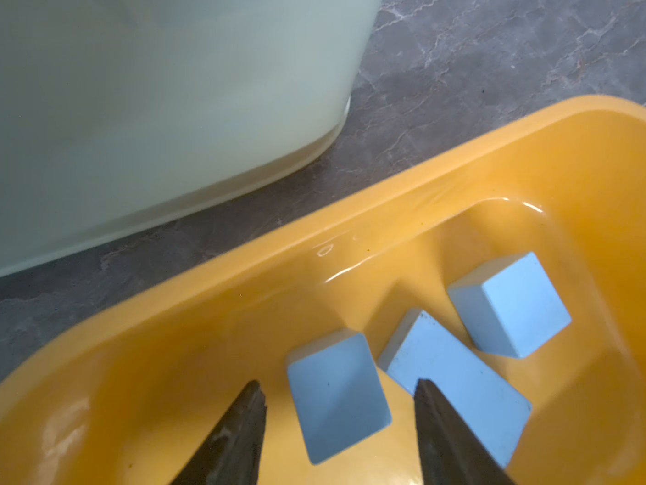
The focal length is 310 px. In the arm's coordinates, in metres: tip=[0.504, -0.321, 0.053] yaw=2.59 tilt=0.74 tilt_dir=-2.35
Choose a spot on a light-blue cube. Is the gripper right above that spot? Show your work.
Light-blue cube: at (336, 403)
Spot straight below the gripper: (333, 378)
Offset right in the image ≈ 0.001 m
Offset up in the image ≈ -0.007 m
Image right, in the arm's axes = (cos(yaw), sin(yaw)) = (cos(2.59), sin(2.59)) = (-0.852, 0.524)
Image up, in the arm's axes = (-sin(yaw), cos(yaw)) = (-0.524, -0.852)
Move = offset right × image right + offset up × image up = 0.001 × (-0.852, 0.524) + (-0.007) × (-0.524, -0.852) = (0.003, 0.006) m
Target = tip + move = (0.504, -0.321) + (0.003, 0.006) = (0.507, -0.315) m
Distance to move = √(0.003² + 0.006²) = 0.007 m
Lined up (within 0.02 m)? 0.007 < 0.02, so yes
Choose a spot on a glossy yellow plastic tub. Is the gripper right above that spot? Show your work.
Glossy yellow plastic tub: at (426, 172)
Spot straight below the gripper: (333, 378)
Offset right in the image ≈ 0.020 m
Offset up in the image ≈ 0.058 m
Image right, in the arm's axes = (cos(yaw), sin(yaw)) = (cos(2.59), sin(2.59)) = (-0.852, 0.524)
Image up, in the arm's axes = (-sin(yaw), cos(yaw)) = (-0.524, -0.852)
Move = offset right × image right + offset up × image up = 0.020 × (-0.852, 0.524) + 0.058 × (-0.524, -0.852) = (-0.047, -0.039) m
Target = tip + move = (0.504, -0.321) + (-0.047, -0.039) = (0.457, -0.360) m
Distance to move = √((-0.047)² + (-0.039)²) = 0.061 m
Lined up (within 0.02 m)? 0.061 ≥ 0.02, so no
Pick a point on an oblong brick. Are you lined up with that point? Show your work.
Oblong brick: at (454, 382)
Spot straight below the gripper: (333, 378)
Offset right in the image ≈ 0.052 m
Offset up in the image ≈ -0.007 m
Image right, in the arm's axes = (cos(yaw), sin(yaw)) = (cos(2.59), sin(2.59)) = (-0.852, 0.524)
Image up, in the arm's axes = (-sin(yaw), cos(yaw)) = (-0.524, -0.852)
Move = offset right × image right + offset up × image up = 0.052 × (-0.852, 0.524) + (-0.007) × (-0.524, -0.852) = (-0.041, 0.033) m
Target = tip + move = (0.504, -0.321) + (-0.041, 0.033) = (0.463, -0.288) m
Distance to move = √((-0.041)² + 0.033²) = 0.053 m
Lined up (within 0.02 m)? 0.053 ≥ 0.02, so no
